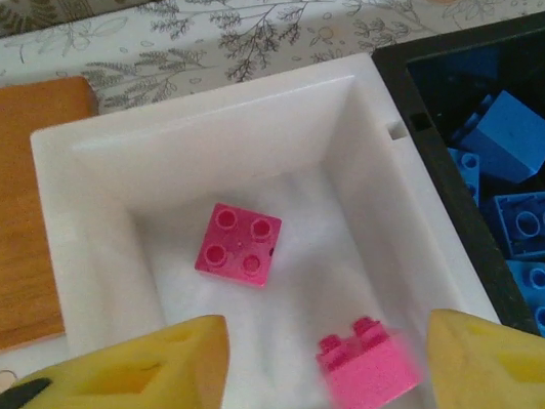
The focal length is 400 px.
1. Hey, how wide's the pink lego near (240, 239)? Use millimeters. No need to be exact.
31 millimetres
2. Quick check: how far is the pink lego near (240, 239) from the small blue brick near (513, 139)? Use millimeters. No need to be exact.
146 millimetres
